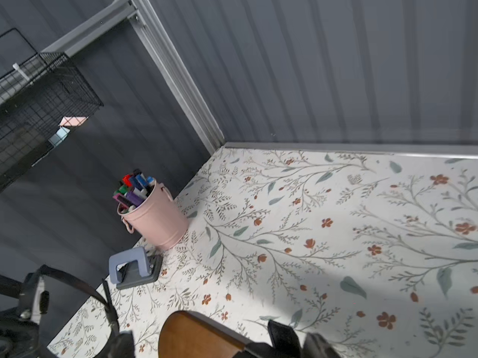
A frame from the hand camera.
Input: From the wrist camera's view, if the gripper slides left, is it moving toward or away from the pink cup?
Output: Toward.
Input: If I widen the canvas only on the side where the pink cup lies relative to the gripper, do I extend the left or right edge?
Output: Left.
